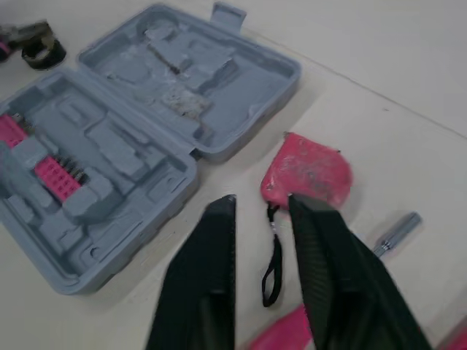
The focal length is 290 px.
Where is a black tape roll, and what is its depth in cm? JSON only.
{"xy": [44, 52], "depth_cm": 33.1}
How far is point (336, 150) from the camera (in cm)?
21.4
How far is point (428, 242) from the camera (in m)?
0.18
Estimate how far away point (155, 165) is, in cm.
22.0
